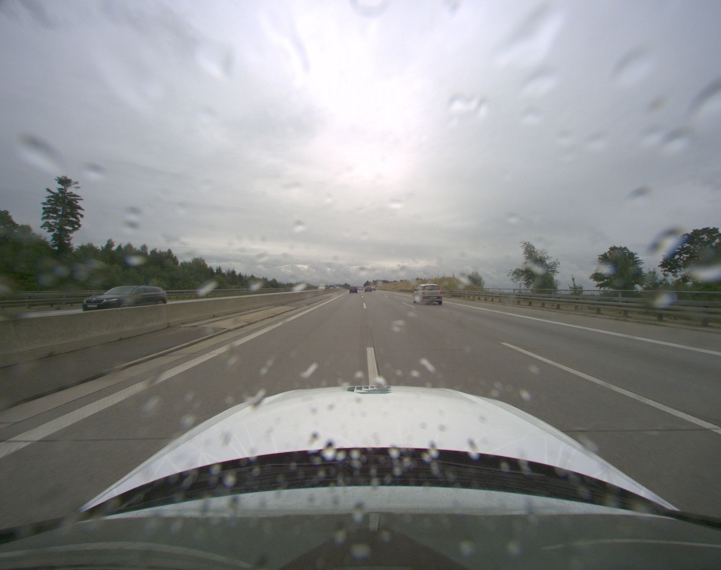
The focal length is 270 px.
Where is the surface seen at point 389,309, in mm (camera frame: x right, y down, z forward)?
(1526, 1685, 17485)

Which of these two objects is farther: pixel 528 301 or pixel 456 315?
pixel 528 301

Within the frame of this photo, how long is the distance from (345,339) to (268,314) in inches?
336

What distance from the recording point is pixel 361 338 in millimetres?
7951

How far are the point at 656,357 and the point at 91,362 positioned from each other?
11.7 m

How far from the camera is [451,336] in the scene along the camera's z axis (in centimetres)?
802

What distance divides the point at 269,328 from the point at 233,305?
593 centimetres

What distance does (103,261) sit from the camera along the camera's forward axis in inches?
2295

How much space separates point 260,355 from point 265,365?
0.81m

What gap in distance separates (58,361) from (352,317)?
30.8ft

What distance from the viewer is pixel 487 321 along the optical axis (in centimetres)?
1128

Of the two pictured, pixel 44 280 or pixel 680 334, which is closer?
pixel 680 334

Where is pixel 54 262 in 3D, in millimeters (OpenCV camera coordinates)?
(-59332, -3874, 51535)

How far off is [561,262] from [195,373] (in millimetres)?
76043

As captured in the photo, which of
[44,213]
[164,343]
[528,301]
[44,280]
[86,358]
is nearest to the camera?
[86,358]

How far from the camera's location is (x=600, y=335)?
26.0ft

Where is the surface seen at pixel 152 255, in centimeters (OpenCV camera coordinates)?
(-5250, -670, 6634)

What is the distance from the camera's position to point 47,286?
1752 inches

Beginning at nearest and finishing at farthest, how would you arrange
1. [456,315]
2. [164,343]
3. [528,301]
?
1. [164,343]
2. [456,315]
3. [528,301]

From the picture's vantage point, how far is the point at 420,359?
5491mm

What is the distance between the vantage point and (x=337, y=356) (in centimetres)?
600

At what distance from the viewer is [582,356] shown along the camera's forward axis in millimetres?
5627

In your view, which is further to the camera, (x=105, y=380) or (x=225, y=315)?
(x=225, y=315)
